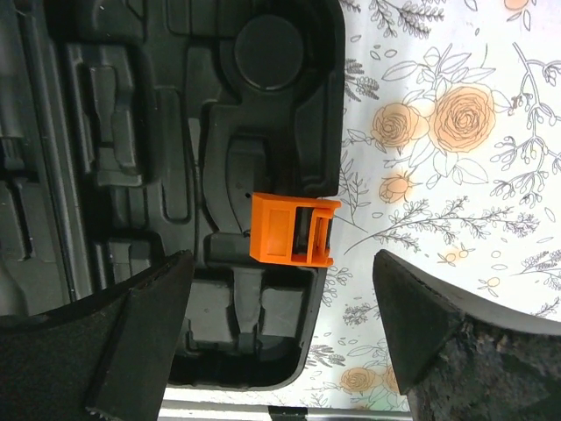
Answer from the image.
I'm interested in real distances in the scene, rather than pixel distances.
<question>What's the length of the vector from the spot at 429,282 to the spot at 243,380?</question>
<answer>180 millimeters</answer>
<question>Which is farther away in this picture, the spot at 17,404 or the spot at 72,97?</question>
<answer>The spot at 72,97</answer>
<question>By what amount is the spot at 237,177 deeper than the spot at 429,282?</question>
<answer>98 millimeters</answer>
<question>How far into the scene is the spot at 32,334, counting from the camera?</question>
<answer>57 millimeters</answer>
